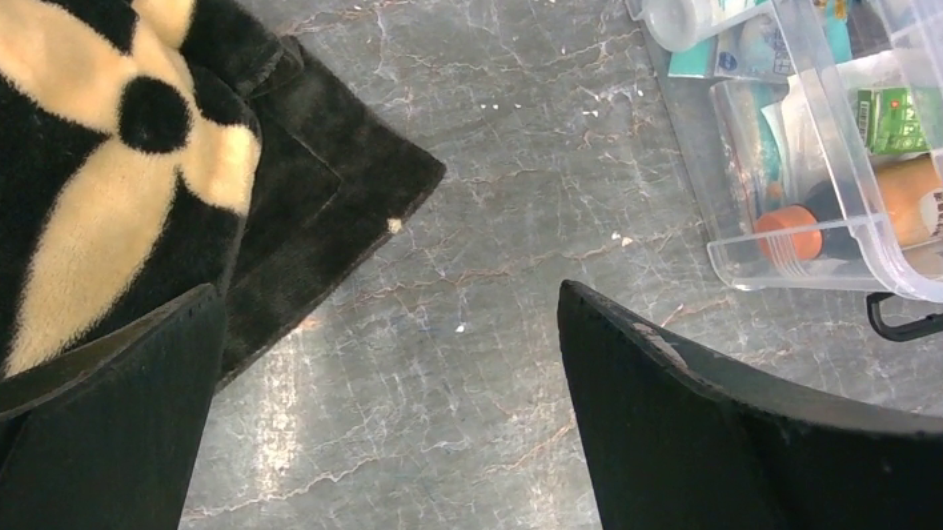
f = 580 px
### Please report the distance between the fingertips and the lid located at (x=793, y=216). (Unit: cm) A rough figure will do. Just the number.
26

### What's the distance between the gripper's fingertips and the brown bottle (cm)? A rough figure will do. Just the number.
29

